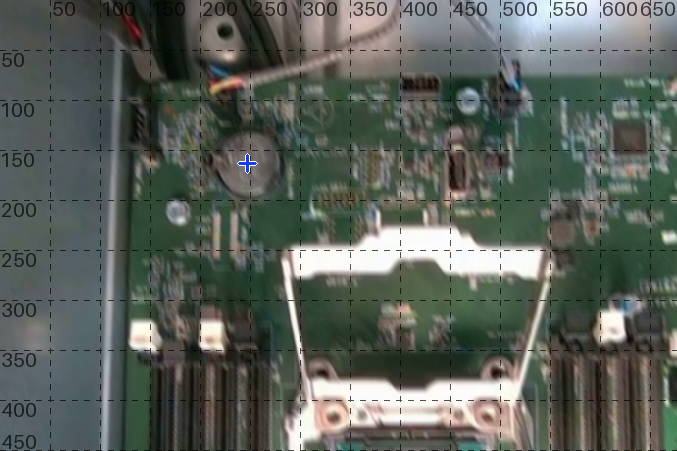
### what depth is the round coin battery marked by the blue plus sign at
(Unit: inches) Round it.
7

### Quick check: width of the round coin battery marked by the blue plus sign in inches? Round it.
1

